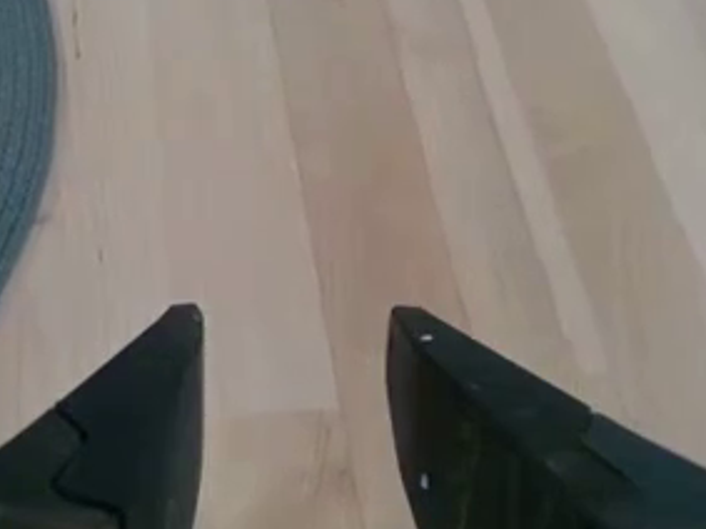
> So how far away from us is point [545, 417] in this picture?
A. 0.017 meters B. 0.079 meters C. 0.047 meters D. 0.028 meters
B
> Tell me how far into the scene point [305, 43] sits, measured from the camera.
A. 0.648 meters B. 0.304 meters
B
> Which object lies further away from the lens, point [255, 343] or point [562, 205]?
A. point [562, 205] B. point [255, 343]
A
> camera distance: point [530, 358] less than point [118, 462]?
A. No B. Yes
A
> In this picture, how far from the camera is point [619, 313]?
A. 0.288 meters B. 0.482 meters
A
